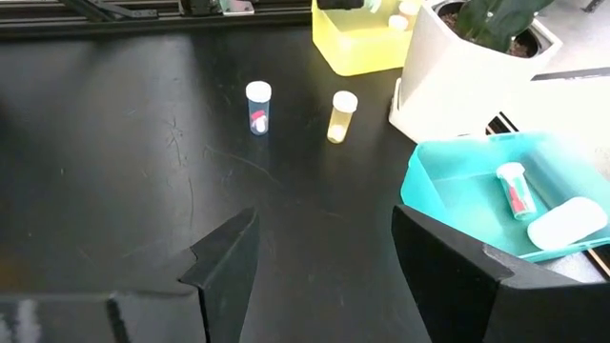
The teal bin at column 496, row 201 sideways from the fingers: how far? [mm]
Probably 207mm to the right.
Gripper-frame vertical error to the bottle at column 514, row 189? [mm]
Move the gripper 85mm down.
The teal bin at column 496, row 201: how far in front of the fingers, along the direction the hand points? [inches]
The teal bin at column 496, row 201 is 8.6in ahead.
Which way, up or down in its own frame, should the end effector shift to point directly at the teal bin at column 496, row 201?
It's down.
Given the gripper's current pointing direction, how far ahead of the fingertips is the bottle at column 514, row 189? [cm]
Looks like 21.6cm.
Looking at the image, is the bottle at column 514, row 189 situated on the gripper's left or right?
Right, as far as I can tell.
